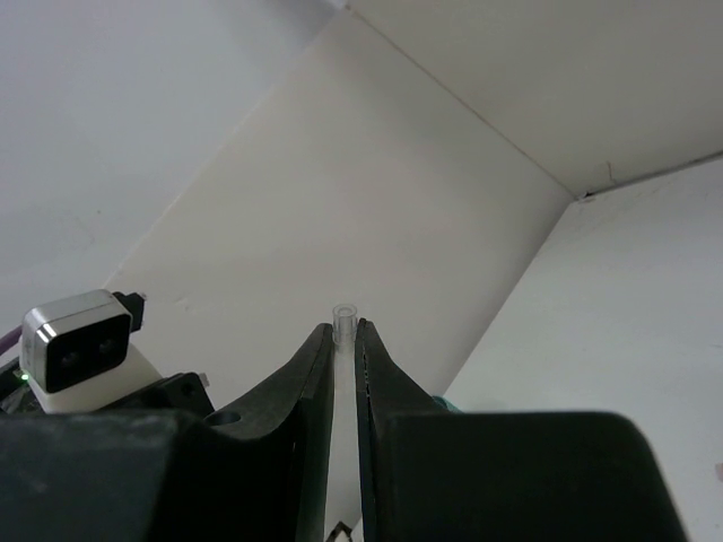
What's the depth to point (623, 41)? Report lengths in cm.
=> 53.4 centimeters.
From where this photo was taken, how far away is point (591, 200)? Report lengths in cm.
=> 76.4 centimeters.
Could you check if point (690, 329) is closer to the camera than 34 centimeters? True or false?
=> False.
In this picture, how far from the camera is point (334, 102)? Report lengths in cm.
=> 78.0 centimeters.
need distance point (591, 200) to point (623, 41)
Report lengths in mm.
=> 288 millimeters.
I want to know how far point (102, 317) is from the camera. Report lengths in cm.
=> 22.2 centimeters.
